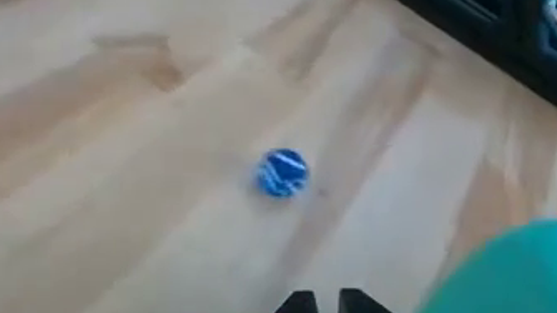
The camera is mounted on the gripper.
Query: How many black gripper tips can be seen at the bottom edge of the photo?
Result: Two black gripper tips can be seen at the bottom edge.
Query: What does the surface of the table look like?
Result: It is pale wood with tan and brown patches and streaks.
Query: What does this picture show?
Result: A small, shiny blue ball-like object sits on a light wooden surface, with black gripper tips at the bottom, part of a teal object at the lower right and a black object in the upper right corner.
Query: Determine the physical width of the small blue ball at pixel (281,173).
Result: 0.8 in, roughly.
Query: Give me the depth of the small blue ball at pixel (281,173).
Result: Its depth is about 8.3 in.
